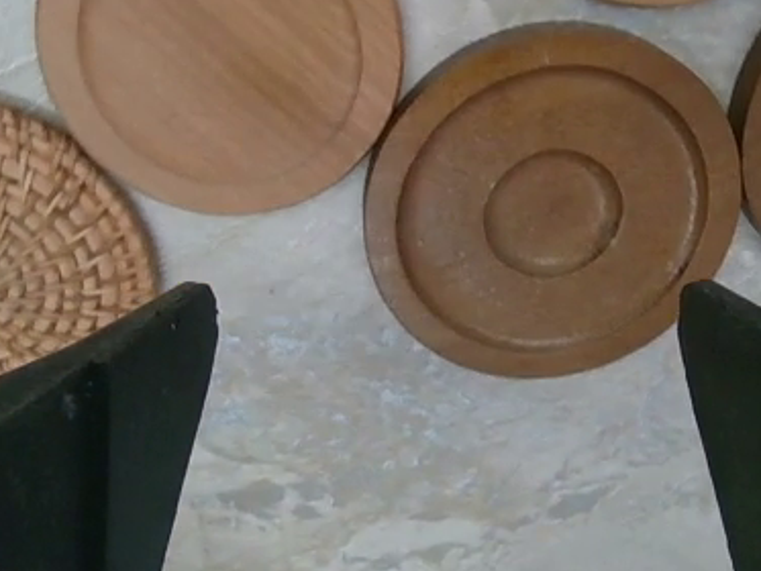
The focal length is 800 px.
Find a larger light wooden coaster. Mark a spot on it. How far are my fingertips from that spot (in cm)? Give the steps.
Where the fingertips would meet: at (446, 295), depth ≈ 15.0 cm
Larger light wooden coaster: at (219, 27), depth ≈ 20.0 cm
Ahead = object depth - fingertip depth = 20.0 - 15.0 = 5.0 cm
Right of the fingertips ≈ -5.7 cm
Down from the fingertips ≈ -6.2 cm
Total distance = sqrt(ahead^2 + right^2 + down^2) = sqrt(5.0^2 + (-5.7)^2 + (-6.2)^2) = 9.8 cm
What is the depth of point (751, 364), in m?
0.114
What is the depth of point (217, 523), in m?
0.275
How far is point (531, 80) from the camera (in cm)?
21.2
